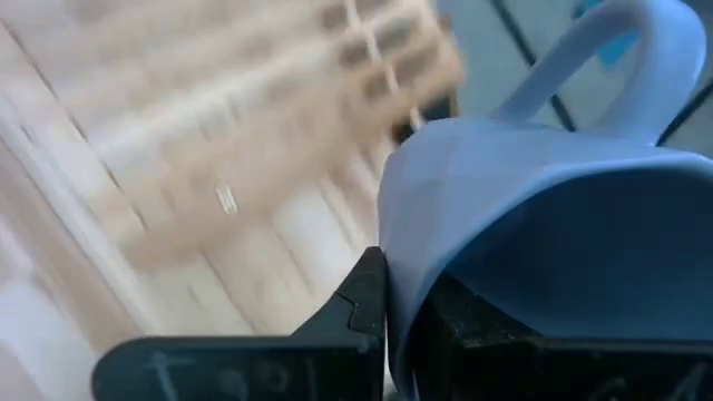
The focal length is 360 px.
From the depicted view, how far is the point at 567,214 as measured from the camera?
11.8 cm

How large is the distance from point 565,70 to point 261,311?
0.333 m

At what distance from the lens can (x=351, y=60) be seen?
24.6 centimetres

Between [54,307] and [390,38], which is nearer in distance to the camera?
[390,38]

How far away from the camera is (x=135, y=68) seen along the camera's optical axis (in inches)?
7.67

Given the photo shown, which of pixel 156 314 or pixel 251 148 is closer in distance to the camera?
pixel 251 148

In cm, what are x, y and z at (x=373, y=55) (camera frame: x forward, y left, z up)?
(25.3, -0.9, 10.4)

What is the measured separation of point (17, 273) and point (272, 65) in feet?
0.909

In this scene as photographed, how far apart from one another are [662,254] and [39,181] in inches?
16.51

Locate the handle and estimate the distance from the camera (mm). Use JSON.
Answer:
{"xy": [666, 58], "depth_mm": 84}

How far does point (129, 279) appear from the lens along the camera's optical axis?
0.323 m

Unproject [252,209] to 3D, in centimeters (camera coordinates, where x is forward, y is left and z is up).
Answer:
(20.8, 6.2, -0.3)

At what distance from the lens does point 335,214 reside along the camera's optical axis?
0.405 m

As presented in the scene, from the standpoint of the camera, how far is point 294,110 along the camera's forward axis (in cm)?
22.5

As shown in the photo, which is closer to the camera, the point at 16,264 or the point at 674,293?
the point at 674,293

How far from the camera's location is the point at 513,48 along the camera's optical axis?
150.1 cm

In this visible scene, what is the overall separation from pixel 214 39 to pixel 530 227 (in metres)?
0.200

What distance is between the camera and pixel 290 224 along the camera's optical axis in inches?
15.16
